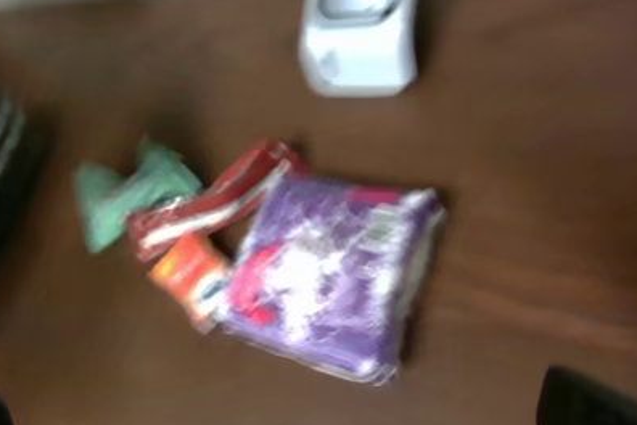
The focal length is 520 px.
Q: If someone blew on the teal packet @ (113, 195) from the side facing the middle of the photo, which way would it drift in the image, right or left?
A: Left.
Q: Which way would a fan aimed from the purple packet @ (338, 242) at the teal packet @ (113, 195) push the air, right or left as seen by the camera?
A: Left.
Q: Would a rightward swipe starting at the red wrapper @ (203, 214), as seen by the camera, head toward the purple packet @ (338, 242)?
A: Yes.
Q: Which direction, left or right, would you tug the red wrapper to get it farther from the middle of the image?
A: Left.
